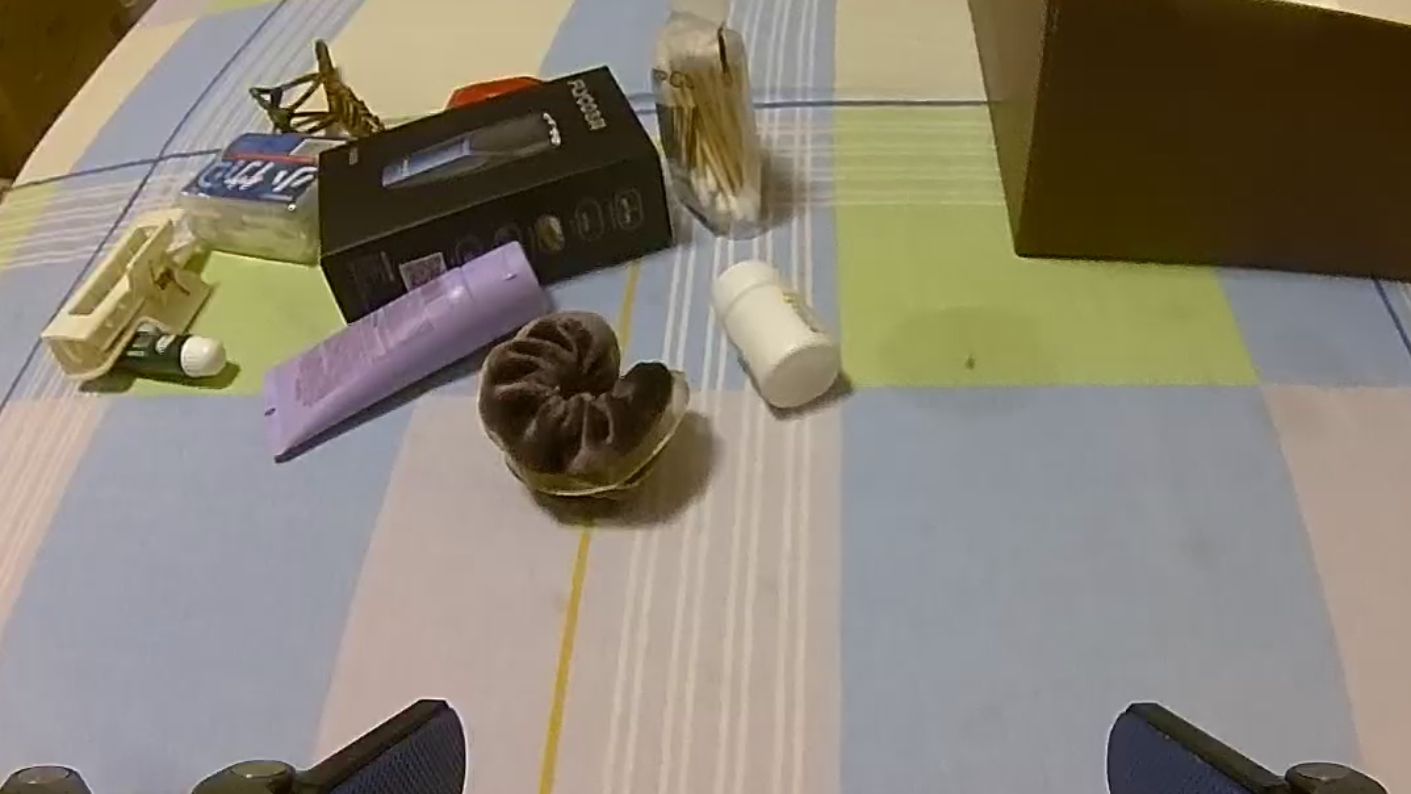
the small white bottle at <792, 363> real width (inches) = 1.0
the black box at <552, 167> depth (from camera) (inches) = 13.1
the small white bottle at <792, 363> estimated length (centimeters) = 5.3
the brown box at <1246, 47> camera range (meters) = 0.273
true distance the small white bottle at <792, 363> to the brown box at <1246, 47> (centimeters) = 18.3
